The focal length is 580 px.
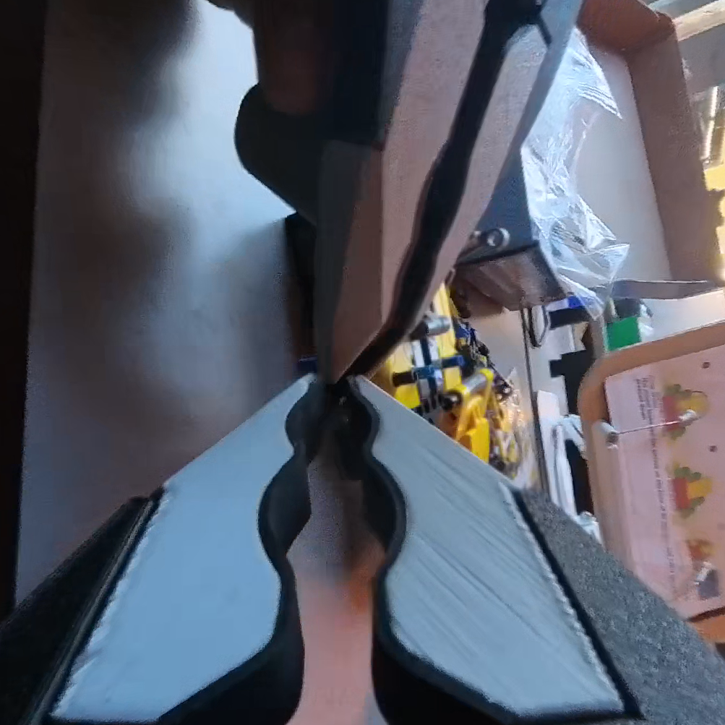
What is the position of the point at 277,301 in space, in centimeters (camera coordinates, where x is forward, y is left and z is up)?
(21.0, 3.0, 2.0)

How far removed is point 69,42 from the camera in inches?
5.83

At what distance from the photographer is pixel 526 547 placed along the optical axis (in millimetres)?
84

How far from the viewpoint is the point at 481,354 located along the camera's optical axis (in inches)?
17.99

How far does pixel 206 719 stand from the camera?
0.193 feet

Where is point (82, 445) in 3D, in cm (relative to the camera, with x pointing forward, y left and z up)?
(12.3, 6.1, -1.9)

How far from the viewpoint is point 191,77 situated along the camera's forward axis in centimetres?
19.1

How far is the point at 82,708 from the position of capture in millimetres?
58

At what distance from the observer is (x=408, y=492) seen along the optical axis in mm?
95

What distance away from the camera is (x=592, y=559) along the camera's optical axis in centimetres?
8.2

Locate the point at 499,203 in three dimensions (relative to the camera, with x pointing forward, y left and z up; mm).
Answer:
(390, -85, 96)

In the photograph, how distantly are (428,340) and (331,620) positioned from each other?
0.379ft

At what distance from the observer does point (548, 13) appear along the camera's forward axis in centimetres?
16.4
